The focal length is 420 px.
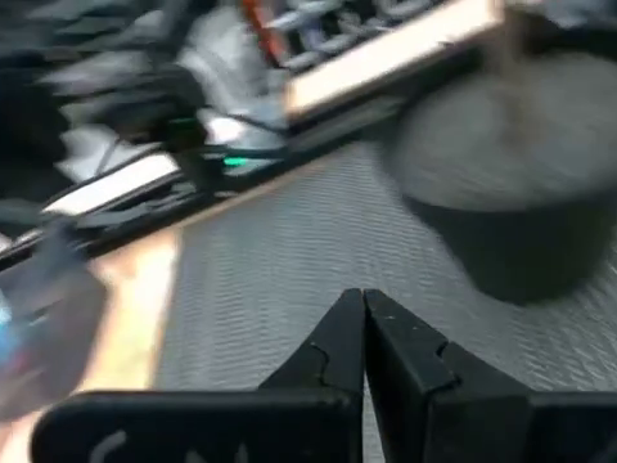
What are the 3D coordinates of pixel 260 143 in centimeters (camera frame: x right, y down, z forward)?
(-5.3, -9.8, 46.8)

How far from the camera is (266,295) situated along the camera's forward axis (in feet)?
1.138

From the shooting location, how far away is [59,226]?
1.524 ft

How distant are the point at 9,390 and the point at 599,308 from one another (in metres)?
0.453

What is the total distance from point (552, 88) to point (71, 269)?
417mm

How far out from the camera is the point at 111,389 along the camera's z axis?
0.355 meters

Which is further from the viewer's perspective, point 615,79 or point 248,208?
point 248,208

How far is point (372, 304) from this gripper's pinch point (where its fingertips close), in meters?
0.015

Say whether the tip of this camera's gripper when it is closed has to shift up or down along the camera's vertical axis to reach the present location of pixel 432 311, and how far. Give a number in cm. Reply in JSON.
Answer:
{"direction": "down", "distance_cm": 3.2}

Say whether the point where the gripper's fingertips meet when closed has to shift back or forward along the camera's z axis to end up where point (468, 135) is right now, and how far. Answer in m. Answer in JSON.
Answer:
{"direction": "forward", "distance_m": 0.111}

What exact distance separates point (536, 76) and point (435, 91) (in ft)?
0.186

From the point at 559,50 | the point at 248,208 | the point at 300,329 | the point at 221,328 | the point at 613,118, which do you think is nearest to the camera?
the point at 613,118

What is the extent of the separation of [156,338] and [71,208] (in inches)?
10.27

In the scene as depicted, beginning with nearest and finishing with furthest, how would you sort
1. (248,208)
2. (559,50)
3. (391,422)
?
(391,422) → (559,50) → (248,208)

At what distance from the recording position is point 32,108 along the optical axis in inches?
8.30

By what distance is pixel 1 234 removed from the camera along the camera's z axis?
0.197 metres

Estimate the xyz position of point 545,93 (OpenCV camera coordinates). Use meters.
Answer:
(0.127, -0.074, 0.218)

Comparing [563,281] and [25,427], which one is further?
[25,427]

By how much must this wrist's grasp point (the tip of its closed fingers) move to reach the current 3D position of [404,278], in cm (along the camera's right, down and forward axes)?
(5.3, 1.4, 18.3)

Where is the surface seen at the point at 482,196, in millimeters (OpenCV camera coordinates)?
(79, -16, 187)

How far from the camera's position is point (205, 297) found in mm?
382

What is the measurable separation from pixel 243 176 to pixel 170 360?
209 mm

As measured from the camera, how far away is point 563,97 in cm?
20.8

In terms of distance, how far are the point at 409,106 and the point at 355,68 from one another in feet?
1.144

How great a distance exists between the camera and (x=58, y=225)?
0.469 metres

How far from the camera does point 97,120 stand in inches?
9.01

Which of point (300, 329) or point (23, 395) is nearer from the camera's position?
point (300, 329)
